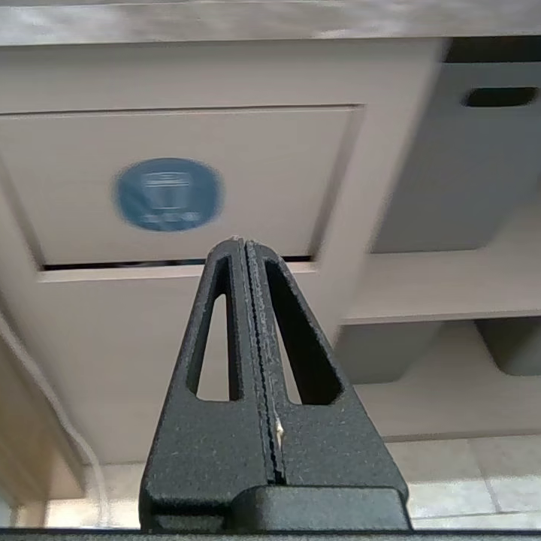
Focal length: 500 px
The width across the sticker works out to 98 mm.
From where the picture was taken, the sticker is about 454 mm away.
